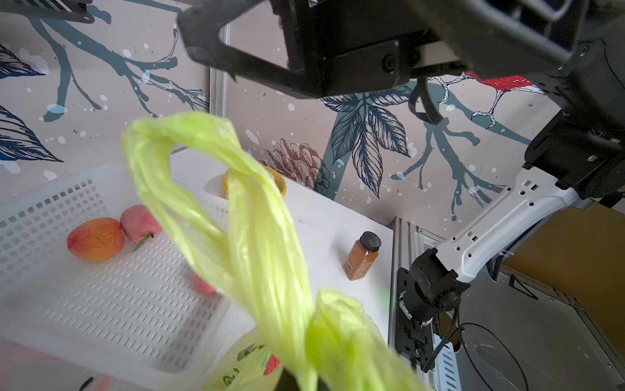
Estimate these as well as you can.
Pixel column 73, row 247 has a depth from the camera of 33.1 cm.
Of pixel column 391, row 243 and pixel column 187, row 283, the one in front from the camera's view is pixel column 187, row 283.
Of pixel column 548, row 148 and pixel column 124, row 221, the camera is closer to pixel column 548, row 148.
